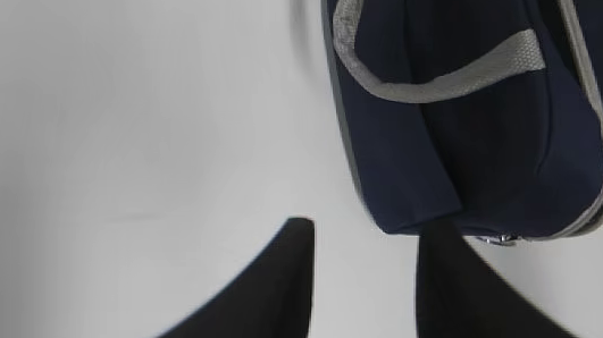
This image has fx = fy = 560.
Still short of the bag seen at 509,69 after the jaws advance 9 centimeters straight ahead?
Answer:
Yep
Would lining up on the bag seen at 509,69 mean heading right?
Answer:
Yep
